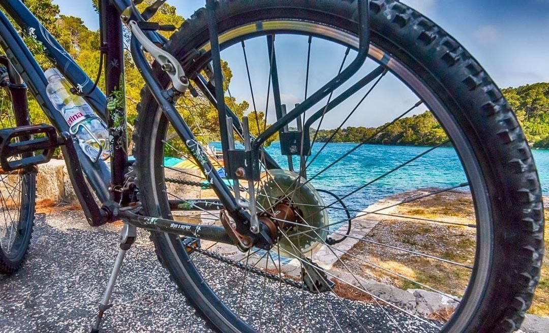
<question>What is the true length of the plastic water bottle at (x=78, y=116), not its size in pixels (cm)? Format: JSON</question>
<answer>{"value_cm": 18.9}</answer>
